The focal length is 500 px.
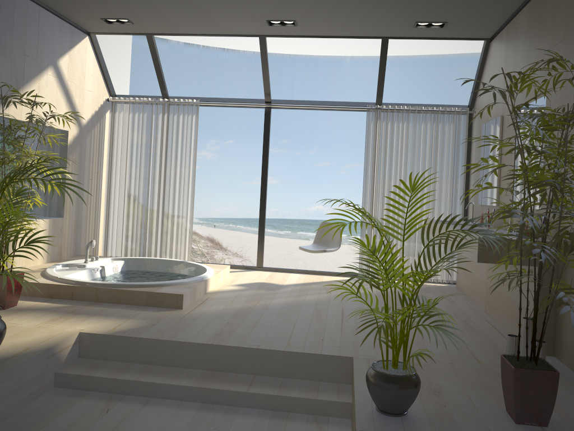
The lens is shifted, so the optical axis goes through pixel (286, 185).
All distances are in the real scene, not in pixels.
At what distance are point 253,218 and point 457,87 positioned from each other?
7702 mm

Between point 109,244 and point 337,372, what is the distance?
4.18 metres

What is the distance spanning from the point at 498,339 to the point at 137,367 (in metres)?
2.60

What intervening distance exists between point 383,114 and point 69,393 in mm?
4411

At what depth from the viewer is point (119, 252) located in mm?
6362

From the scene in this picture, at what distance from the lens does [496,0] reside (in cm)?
428

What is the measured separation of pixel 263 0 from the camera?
455cm

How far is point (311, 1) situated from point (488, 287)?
3.05 m

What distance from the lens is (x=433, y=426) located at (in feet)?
7.35

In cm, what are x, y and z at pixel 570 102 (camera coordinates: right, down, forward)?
(189, -55, 331)

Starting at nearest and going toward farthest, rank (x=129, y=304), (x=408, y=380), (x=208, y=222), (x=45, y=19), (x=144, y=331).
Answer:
1. (x=408, y=380)
2. (x=144, y=331)
3. (x=129, y=304)
4. (x=45, y=19)
5. (x=208, y=222)

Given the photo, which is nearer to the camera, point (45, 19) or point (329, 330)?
point (329, 330)

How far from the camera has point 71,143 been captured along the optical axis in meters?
5.60

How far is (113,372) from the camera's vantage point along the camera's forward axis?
3113 mm

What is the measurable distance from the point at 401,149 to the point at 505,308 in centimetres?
244

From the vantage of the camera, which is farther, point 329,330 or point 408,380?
point 329,330

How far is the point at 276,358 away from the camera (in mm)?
3182

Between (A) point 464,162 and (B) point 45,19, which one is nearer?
(B) point 45,19

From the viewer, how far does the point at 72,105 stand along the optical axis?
5577 mm

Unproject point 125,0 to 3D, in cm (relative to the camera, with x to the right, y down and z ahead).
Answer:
(-154, -177, 475)

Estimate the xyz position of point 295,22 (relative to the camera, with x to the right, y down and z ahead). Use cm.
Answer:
(8, -167, 510)

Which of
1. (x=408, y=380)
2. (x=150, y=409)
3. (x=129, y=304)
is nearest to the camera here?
(x=408, y=380)

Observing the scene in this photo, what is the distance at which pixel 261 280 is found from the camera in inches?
218
